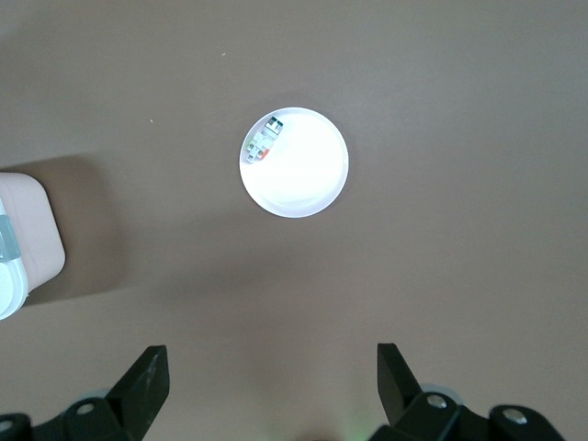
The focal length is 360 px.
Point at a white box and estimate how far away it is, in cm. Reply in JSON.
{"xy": [23, 239], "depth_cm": 53.9}
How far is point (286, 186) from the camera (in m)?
0.625
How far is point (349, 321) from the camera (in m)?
0.672
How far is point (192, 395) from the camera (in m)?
0.709
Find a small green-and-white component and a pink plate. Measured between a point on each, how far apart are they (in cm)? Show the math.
Small green-and-white component: pixel (267, 138), depth ~ 58.1 cm
Pink plate: pixel (303, 175), depth ~ 62.0 cm
Gap across the image ~ 8.2 cm
Depth gap = 62.0 - 58.1 = 3.9 cm
Straight-line distance = sqrt(gap across the image**2 + depth gap**2) = sqrt(8.2**2 + 3.9**2) = 9.1 cm
